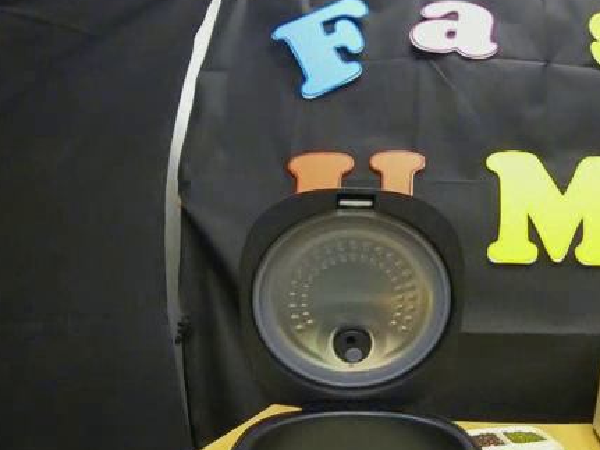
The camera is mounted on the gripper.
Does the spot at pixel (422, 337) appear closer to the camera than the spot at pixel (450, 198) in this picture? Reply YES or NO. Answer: YES
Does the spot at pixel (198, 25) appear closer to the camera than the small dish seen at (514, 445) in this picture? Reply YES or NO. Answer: NO
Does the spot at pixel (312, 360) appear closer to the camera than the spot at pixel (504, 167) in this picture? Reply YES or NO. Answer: YES
